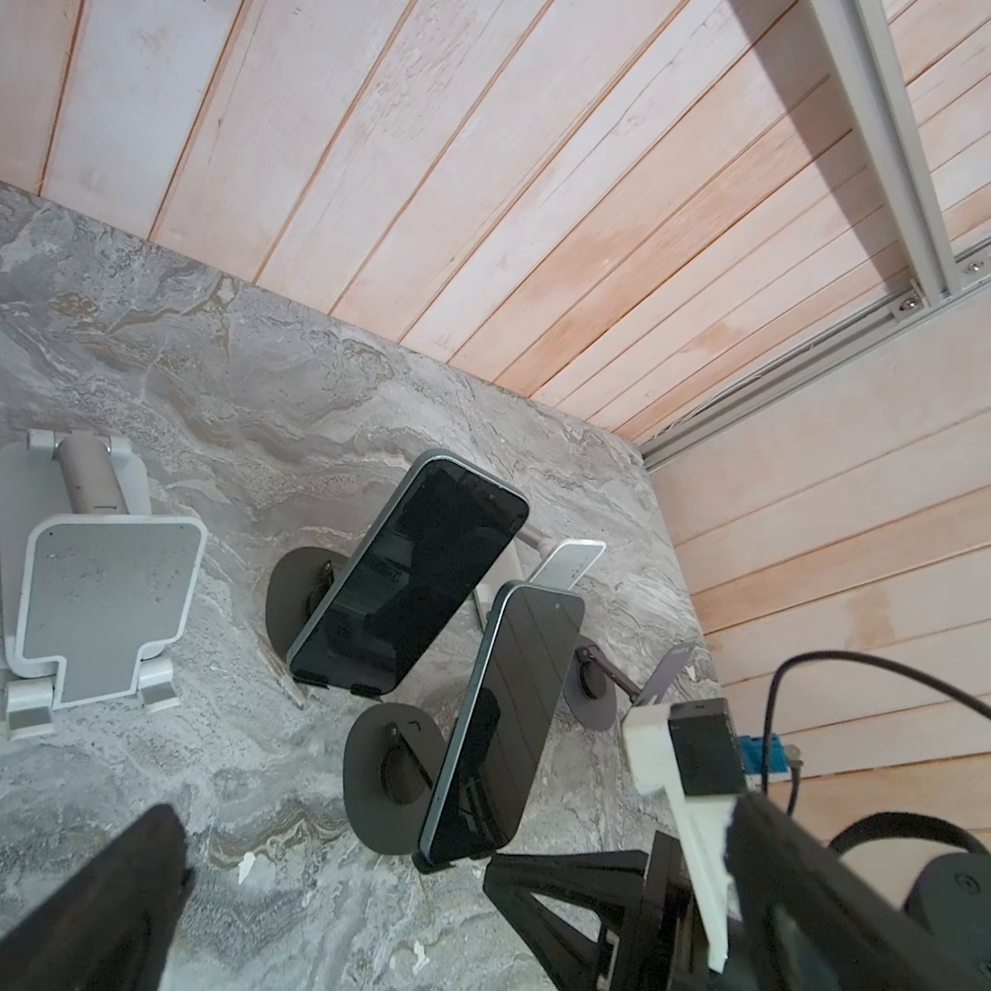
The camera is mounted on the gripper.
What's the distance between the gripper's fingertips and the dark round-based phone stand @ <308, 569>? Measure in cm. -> 29 centimetres
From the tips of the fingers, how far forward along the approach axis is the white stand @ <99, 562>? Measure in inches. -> 5 inches
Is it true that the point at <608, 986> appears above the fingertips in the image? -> no
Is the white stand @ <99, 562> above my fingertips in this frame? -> yes
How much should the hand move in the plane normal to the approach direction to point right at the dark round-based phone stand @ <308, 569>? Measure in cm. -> 9 centimetres to the left, 11 centimetres down
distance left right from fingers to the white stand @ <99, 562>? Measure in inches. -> 6 inches to the left
